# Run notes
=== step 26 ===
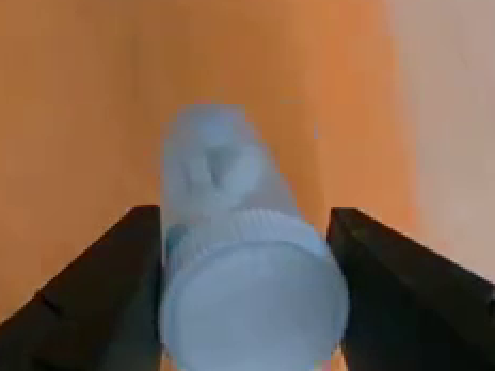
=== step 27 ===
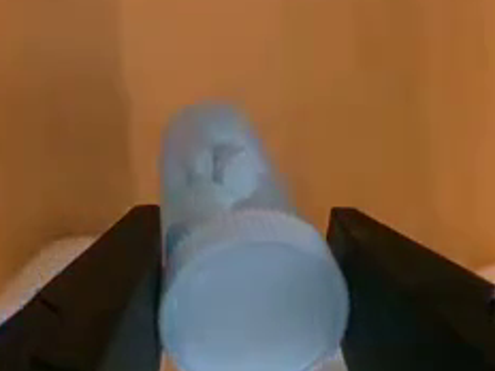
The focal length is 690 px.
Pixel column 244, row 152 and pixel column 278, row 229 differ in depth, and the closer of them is pixel column 278, row 229.
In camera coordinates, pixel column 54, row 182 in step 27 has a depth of 16.7 centimetres.
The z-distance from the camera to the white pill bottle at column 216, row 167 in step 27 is 13.1 centimetres.
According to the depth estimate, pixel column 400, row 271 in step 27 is 8.4 centimetres from the camera.
